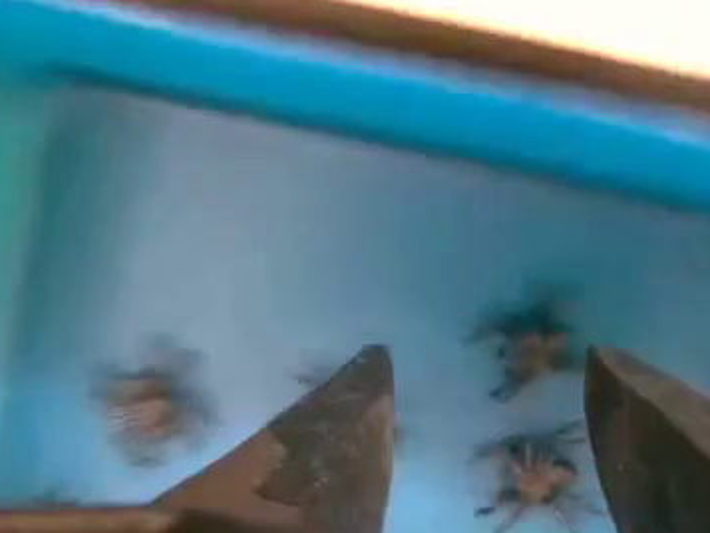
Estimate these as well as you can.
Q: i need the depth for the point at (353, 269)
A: About 16.3 cm.
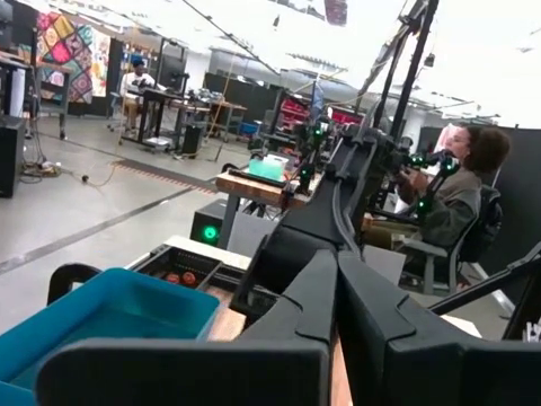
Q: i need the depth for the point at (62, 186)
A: About 362.7 cm.
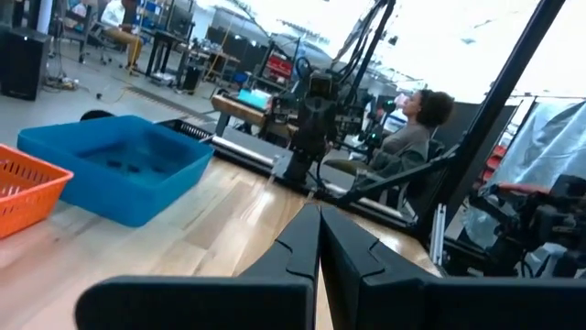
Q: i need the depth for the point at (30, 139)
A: About 35.8 cm.
